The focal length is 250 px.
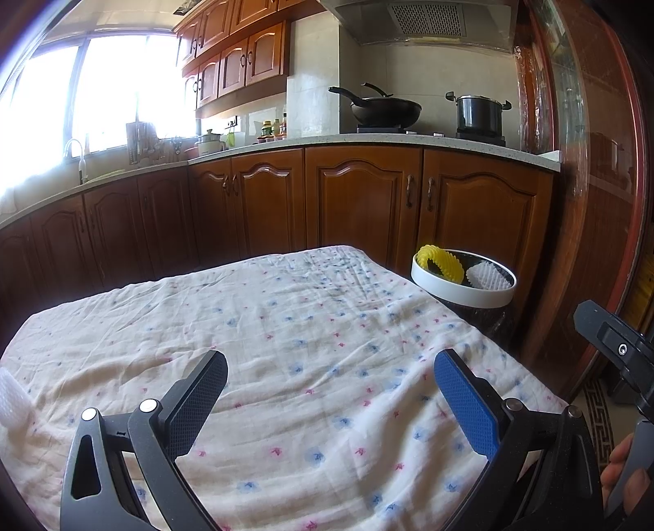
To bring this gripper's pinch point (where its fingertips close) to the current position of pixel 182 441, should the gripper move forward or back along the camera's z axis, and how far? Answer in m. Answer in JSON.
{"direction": "back", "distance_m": 0.070}

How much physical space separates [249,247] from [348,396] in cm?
116.6

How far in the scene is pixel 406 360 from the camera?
0.259 metres

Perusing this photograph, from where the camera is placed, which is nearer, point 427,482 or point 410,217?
point 427,482

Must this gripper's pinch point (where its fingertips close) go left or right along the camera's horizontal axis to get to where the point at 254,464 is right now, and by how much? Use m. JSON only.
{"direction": "left", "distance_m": 0.059}

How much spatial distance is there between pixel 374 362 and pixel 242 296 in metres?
0.236

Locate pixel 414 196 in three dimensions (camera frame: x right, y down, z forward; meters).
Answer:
(0.275, -0.266, 0.783)

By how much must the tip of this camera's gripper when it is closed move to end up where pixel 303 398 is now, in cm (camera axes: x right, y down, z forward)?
(-2.5, 7.8, 8.4)

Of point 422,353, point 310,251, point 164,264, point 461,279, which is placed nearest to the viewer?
point 422,353

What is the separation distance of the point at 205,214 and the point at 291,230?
0.659 m

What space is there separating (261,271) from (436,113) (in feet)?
3.989

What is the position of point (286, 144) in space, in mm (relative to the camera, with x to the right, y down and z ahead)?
(-185, -544, 932)

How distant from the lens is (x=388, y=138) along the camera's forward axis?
0.728m

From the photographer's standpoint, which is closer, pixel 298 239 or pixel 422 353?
pixel 422 353

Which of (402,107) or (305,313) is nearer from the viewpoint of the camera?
(305,313)

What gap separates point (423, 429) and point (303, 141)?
3.244 ft

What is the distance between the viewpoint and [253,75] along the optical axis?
112.3cm

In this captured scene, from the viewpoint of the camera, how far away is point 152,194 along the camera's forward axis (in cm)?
114.8

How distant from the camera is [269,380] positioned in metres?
0.236

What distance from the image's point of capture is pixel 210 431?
17.0 cm

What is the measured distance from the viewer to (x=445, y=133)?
3.474ft

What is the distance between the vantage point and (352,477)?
140 mm

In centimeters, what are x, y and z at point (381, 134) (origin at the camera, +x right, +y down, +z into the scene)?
(16.6, -46.9, 73.5)

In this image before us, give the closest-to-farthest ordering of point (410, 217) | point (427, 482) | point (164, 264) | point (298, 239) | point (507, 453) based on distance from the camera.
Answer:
point (507, 453)
point (427, 482)
point (410, 217)
point (298, 239)
point (164, 264)

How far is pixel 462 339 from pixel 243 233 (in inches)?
47.19

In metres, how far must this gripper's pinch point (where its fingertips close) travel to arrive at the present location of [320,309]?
0.226

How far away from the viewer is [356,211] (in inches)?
35.85
